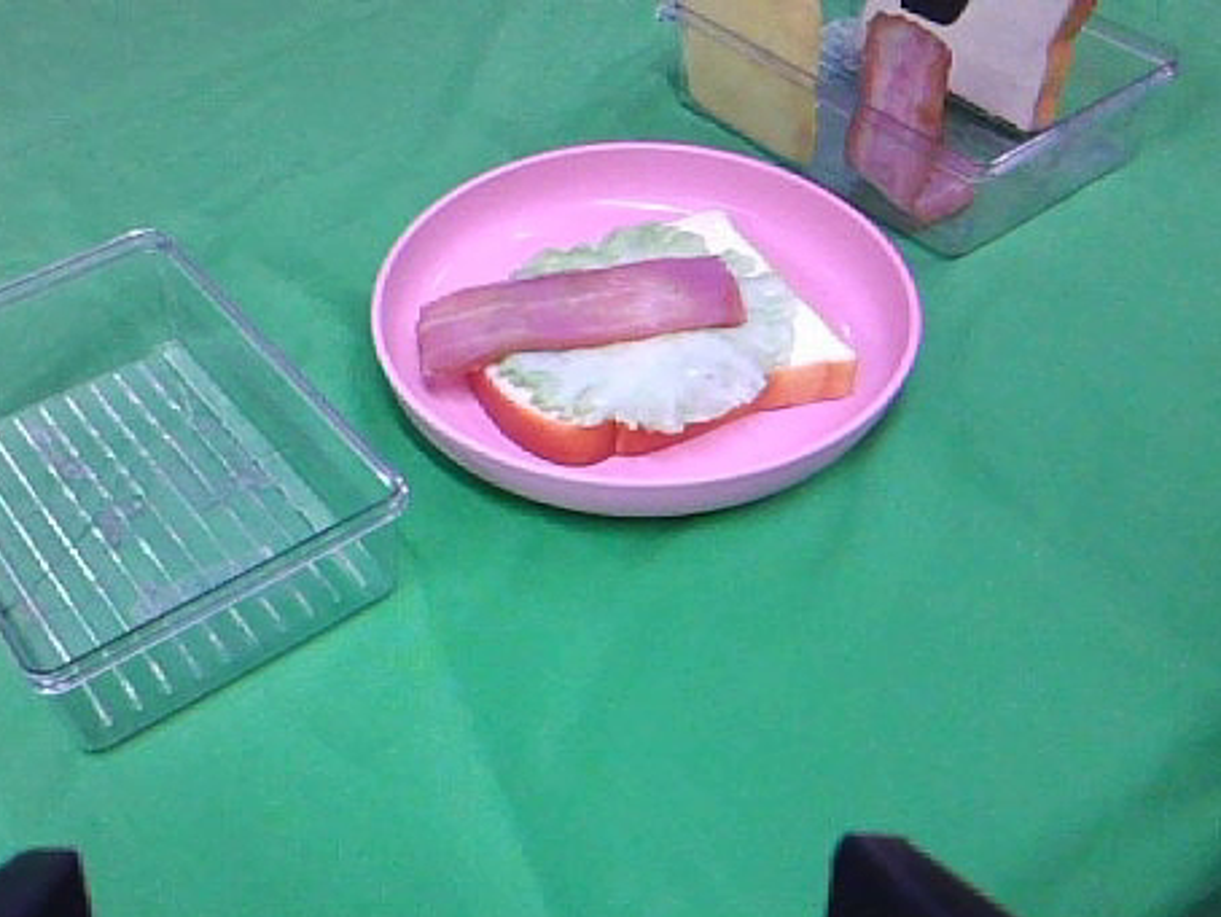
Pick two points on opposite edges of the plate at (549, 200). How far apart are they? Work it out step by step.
Physical size ≈ 20.8 cm
Edges: (372, 329), (921, 329)
Size in pixels = 921 − 372 = 549 px
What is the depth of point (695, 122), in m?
0.652
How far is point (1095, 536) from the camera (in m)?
0.468
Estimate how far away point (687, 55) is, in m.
0.642
